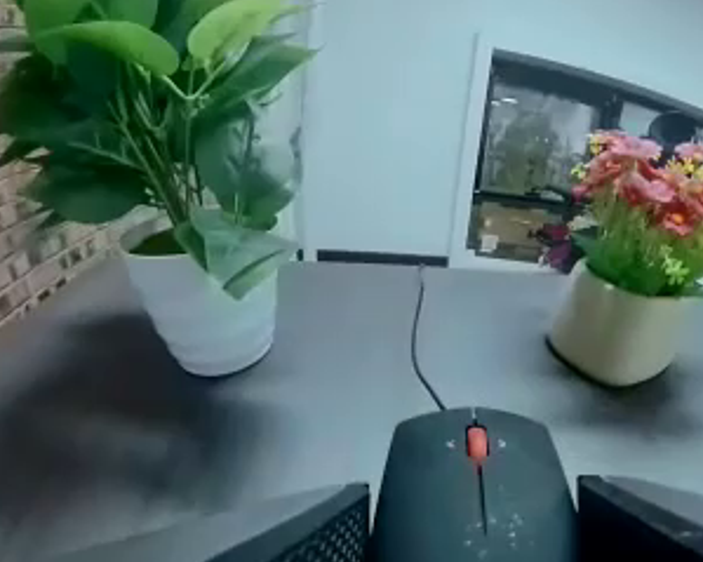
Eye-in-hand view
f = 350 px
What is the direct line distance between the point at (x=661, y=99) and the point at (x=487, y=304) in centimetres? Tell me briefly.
They're about 236.1 centimetres apart.
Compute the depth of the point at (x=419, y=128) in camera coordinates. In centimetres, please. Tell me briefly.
180.5 centimetres, roughly.
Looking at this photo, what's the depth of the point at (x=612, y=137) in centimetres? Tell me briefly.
About 22.1 centimetres.
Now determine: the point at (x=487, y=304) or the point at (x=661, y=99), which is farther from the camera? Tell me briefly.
Farther: the point at (x=661, y=99)
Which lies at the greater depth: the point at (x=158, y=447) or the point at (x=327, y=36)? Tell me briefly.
My answer is the point at (x=327, y=36).
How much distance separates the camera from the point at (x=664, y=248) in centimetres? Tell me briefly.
Roughly 19.0 centimetres.
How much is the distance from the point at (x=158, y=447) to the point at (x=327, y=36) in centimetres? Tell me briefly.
That's roughly 198.3 centimetres.
